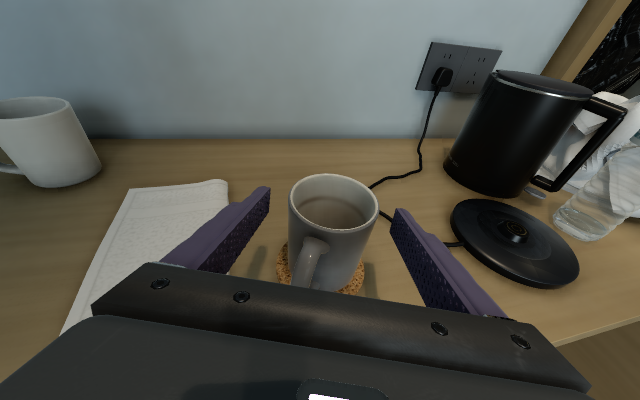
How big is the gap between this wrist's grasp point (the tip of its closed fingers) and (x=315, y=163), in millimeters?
247

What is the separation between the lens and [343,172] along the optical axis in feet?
1.41

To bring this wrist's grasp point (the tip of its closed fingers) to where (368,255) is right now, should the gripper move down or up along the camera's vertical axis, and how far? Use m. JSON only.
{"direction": "down", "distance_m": 0.060}

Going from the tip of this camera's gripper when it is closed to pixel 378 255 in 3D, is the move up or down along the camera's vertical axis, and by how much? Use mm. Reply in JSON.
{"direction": "down", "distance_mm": 60}

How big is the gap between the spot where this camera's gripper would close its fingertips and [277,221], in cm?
12.8

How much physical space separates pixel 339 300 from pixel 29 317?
288 millimetres

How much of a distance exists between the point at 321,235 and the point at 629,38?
2.679ft

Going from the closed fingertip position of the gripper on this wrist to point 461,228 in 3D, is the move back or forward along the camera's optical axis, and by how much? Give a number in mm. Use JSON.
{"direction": "forward", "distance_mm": 116}

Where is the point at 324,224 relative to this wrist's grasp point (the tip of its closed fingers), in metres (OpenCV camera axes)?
(-0.005, 0.020, 0.067)

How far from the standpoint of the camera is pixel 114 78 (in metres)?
0.37

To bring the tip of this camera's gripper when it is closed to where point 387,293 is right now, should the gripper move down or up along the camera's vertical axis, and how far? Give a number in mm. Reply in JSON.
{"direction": "down", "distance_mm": 92}

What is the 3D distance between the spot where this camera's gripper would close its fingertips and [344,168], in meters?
0.24

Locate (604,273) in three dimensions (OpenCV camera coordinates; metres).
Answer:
(0.377, 0.097, 0.311)

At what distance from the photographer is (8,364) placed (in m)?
0.17

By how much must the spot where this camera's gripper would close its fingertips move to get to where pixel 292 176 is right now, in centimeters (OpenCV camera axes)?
(-5.7, -4.9, 19.2)

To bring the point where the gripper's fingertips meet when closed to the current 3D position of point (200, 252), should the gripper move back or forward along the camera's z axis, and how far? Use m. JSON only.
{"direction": "back", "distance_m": 0.106}

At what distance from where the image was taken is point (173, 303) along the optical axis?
63 millimetres

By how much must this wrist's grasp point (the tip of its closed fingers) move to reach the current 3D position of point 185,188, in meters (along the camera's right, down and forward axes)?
(-0.198, -0.025, 0.120)

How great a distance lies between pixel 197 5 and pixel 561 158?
0.73m

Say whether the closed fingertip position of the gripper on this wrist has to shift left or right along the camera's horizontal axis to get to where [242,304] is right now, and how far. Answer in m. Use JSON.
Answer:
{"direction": "left", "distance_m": 0.032}
